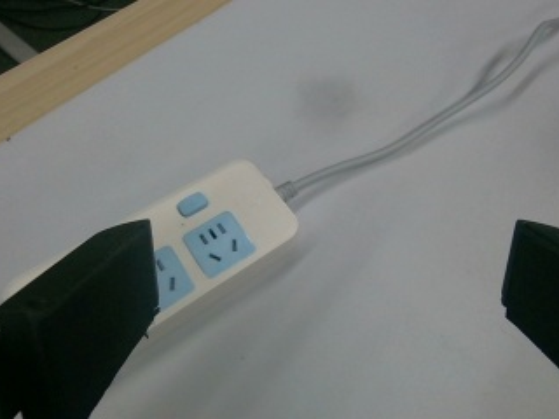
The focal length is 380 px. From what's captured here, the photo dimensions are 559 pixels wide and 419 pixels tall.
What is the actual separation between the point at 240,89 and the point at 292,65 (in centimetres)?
5.7

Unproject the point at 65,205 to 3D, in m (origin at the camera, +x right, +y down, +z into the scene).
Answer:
(-0.156, -0.003, 0.282)

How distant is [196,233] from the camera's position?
23.9 centimetres

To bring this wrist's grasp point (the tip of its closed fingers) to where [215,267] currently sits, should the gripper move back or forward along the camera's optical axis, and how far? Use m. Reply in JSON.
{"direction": "forward", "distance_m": 0.115}

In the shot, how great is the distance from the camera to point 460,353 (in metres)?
0.233

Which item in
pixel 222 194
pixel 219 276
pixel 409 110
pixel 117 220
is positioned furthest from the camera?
pixel 409 110

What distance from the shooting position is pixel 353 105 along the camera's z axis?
0.330 m

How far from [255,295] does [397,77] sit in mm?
239

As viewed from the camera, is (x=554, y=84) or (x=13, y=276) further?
(x=554, y=84)

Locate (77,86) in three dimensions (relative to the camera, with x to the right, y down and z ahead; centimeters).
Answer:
(-19.0, -11.7, 36.5)

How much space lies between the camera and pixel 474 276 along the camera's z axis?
25.6 cm

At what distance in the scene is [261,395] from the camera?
0.221 metres

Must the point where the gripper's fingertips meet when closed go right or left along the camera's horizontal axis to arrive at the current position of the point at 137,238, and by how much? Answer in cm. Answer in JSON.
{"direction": "left", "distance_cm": 4.5}

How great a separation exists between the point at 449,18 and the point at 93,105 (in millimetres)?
360

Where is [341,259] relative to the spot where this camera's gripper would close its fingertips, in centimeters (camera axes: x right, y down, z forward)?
(2.9, 2.7, 14.9)

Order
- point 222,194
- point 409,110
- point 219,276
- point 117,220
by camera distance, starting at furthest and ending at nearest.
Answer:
point 409,110, point 117,220, point 222,194, point 219,276

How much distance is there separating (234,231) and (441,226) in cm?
15.1

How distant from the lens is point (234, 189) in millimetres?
255

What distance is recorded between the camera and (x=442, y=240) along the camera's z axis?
0.270 meters

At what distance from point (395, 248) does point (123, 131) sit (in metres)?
0.234

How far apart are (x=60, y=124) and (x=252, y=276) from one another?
207 mm

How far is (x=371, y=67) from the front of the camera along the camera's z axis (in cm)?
35.3

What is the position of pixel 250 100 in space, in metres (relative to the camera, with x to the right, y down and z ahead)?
(-0.025, -0.095, 0.331)

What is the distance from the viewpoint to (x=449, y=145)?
1.017 ft

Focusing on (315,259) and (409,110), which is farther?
(409,110)

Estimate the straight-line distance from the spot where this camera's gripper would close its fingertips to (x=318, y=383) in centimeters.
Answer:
14.7

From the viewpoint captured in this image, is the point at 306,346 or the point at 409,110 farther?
the point at 409,110
